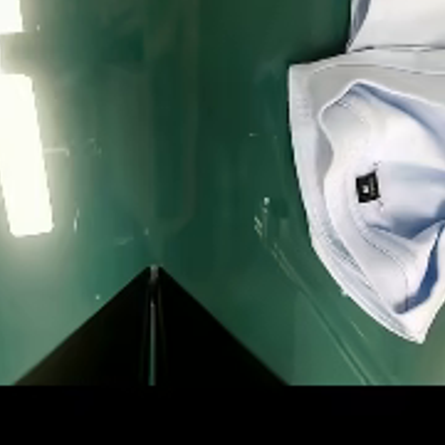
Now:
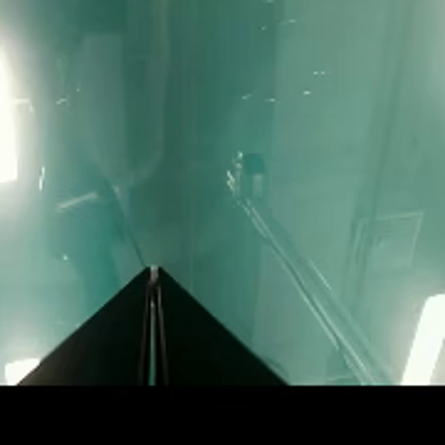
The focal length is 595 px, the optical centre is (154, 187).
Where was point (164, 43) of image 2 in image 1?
[182, 86]
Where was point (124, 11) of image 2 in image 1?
[146, 59]
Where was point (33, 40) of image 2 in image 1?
[69, 86]
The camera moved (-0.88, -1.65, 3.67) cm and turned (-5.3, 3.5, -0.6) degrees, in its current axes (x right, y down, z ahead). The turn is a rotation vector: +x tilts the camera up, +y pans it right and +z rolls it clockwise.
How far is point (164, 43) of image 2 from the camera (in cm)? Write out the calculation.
Match in image 1: (182, 86)
Lens distortion: small
Corrected for the turn = (182, 86) rotated by (5.3, -3.5, 0.6) degrees = (147, 29)
Parallax in x = 147 − 164 = -17 px
Pixels from centre = 147 − 154 = -7 px
Depth = (focal length × move right − pixels from centre × move ahead) ÷ parallax = (595 × (-0.88) − (-7) × 3.67) ÷ (-17) = (-523.6 − (-25.69)) ÷ (-17) = -497.91 ÷ (-17) = 29.3 cm
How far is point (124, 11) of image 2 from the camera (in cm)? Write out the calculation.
Match in image 1: (146, 59)
Lens distortion: small
Corrected for the turn = (146, 59) rotated by (5.3, -3.5, 0.6) degrees = (111, -1)
Parallax in x = 111 − 124 = -13 px
Pixels from centre = 111 − 154 = -43 px
Depth = (focal length × move right − pixels from centre × move ahead) ÷ parallax = (595 × (-0.88) − (-43) × 3.67) ÷ (-13) = (-523.6 − (-157.81)) ÷ (-13) = -365.79 ÷ (-13) = 28.1 cm
